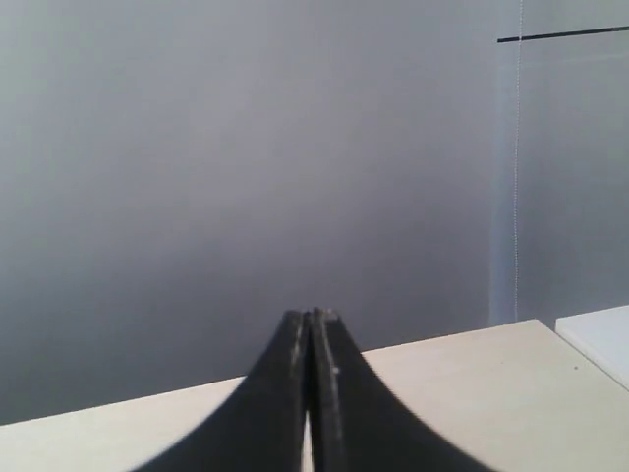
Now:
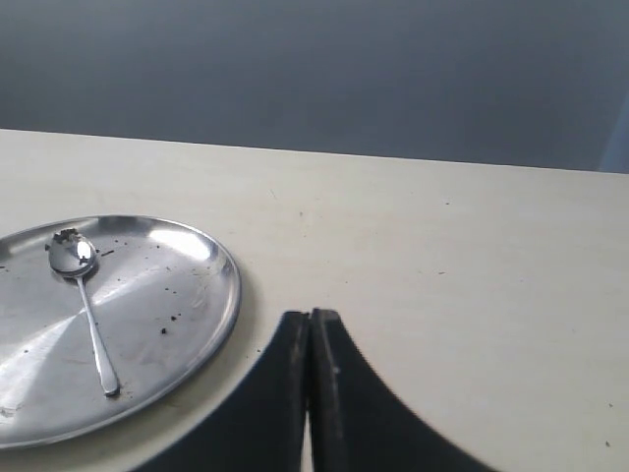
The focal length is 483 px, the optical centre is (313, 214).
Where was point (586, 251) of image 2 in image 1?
[519, 448]
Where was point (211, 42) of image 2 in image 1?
[92, 272]
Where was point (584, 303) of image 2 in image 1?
out of view
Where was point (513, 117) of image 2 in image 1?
[401, 278]
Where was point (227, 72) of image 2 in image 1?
[113, 297]
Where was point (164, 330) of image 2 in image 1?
out of view
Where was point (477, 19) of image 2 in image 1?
[347, 205]
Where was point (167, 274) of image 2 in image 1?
out of view
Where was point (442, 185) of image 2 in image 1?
hidden
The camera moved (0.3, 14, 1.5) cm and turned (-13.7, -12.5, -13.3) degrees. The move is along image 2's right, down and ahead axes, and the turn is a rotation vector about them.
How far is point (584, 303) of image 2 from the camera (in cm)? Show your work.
Same point in image 1: out of view, so can't triangulate
Depth ≈ 41.7 cm
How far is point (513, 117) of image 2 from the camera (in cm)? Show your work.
Same point in image 1: (401, 278)
Lens distortion: small
With the camera's turn undone = (401, 278) rotated by (13.7, 12.5, 13.3) degrees = (510, 195)
Disparity in y = 195 - 117 = 78 px
Pixels from centre = 195 - 214 = -19 px
Depth = (focal length · move down - pixels from centre · move ahead) / disparity = (483 · 14 - (-19) · 1.5) / 78 = (6762 - (-28.5)) / 78 = 6790.5 / 78 = 87.1 cm
